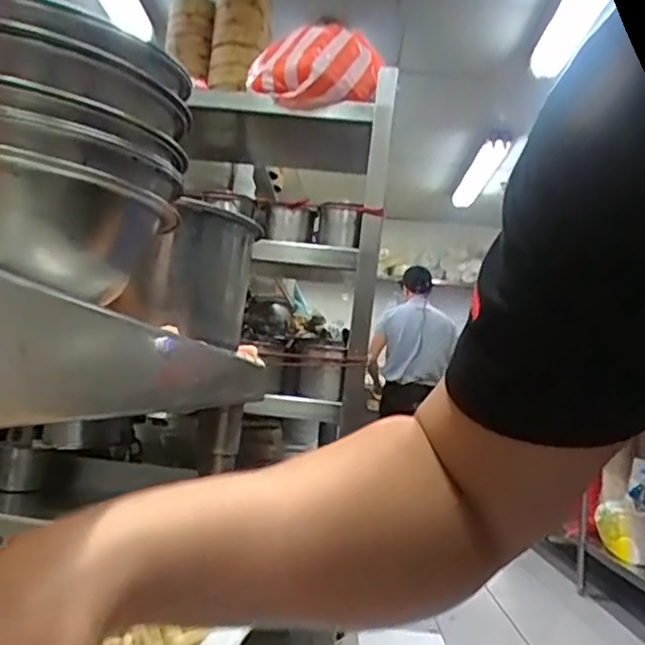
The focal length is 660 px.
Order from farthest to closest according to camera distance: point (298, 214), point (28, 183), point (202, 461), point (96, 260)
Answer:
1. point (298, 214)
2. point (202, 461)
3. point (96, 260)
4. point (28, 183)

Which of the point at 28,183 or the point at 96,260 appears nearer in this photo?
the point at 28,183

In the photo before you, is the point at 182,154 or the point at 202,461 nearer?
the point at 182,154

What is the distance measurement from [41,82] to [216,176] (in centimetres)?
144.2

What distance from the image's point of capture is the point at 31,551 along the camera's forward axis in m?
0.220

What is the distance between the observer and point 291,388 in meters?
1.283

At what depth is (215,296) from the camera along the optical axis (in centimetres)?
55.7

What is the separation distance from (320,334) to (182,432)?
1091 mm

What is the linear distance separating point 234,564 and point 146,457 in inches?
16.54

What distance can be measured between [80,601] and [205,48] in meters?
2.040

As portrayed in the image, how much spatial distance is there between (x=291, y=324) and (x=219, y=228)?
125.6cm

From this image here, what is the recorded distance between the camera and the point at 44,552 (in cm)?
21.9

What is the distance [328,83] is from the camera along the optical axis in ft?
4.286

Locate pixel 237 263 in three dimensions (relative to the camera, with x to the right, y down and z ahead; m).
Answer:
(-0.075, -0.052, 0.579)

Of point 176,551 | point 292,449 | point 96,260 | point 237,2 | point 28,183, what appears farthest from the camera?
point 292,449

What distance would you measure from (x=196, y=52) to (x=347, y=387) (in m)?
1.241

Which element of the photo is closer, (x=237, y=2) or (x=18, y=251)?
(x=18, y=251)

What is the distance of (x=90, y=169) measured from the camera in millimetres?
321

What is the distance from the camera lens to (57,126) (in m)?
0.317

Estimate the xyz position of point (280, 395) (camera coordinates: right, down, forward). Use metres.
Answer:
(-0.081, 0.141, 1.268)

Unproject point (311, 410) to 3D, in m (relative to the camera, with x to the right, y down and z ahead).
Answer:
(-0.022, 0.177, 1.319)

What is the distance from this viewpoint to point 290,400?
1.287 m

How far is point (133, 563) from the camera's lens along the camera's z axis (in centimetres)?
23.1
